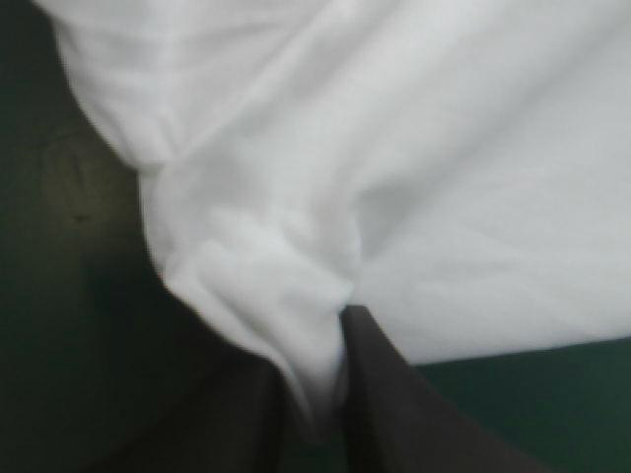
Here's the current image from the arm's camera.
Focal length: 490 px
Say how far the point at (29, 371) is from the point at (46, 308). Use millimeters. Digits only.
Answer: 18
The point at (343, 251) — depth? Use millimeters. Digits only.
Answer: 115
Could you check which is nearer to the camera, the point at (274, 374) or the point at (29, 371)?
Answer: point at (274, 374)
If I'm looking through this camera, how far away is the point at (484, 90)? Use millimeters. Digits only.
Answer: 113
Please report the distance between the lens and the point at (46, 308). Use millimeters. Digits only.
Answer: 119
